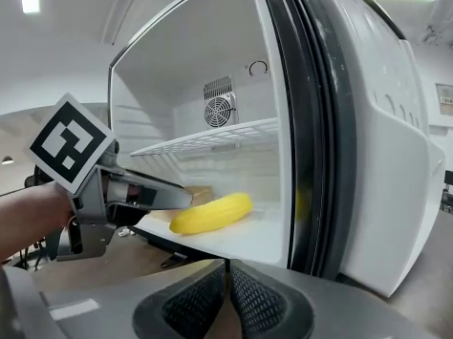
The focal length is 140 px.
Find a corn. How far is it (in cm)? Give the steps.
Location: (212, 212)
Endpoints: (169, 229), (251, 203)
Apparent span = √((251 − 169)² + (229 − 203)²) = 86 px
Physical span ≈ 15.9 cm
Depth = focal length × physical span / apparent span = 140 × 15.9 / 86 = 25.9 cm
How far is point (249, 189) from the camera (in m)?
0.382
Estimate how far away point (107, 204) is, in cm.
12.6
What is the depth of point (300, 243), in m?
0.116
